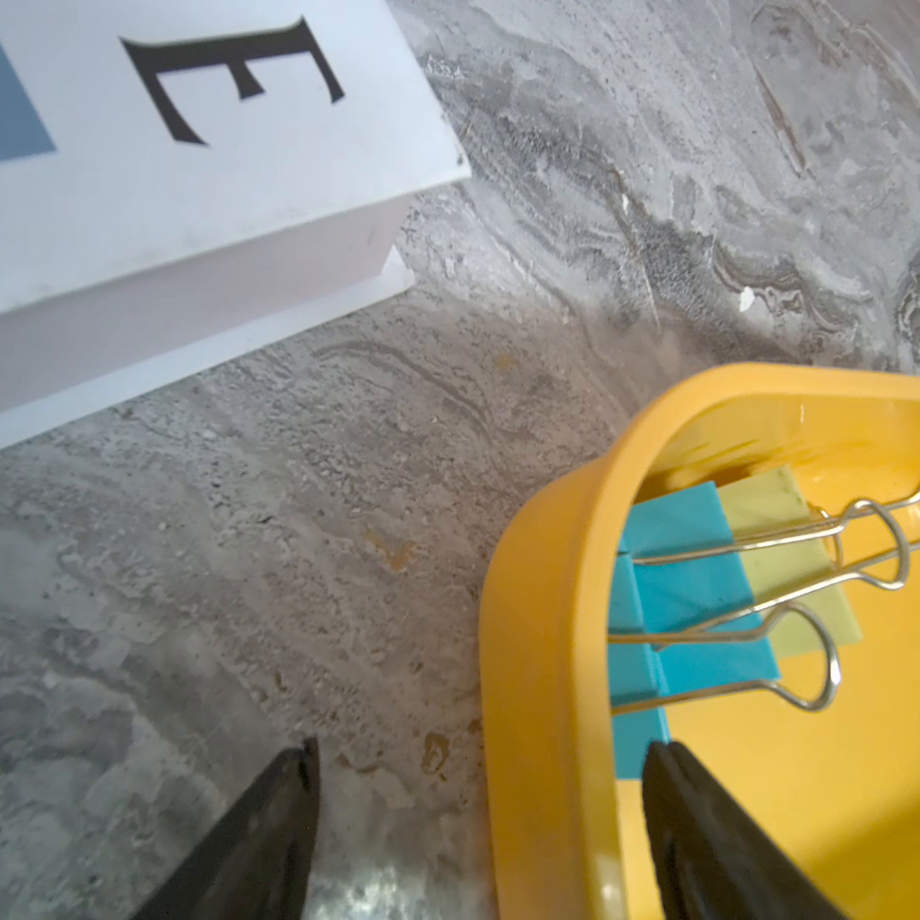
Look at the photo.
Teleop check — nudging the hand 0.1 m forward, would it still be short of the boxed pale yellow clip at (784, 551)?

No.

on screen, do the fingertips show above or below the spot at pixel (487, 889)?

Above.

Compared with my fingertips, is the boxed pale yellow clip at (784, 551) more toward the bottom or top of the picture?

Top.

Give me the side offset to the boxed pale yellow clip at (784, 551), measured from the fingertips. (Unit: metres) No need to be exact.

right: 0.08

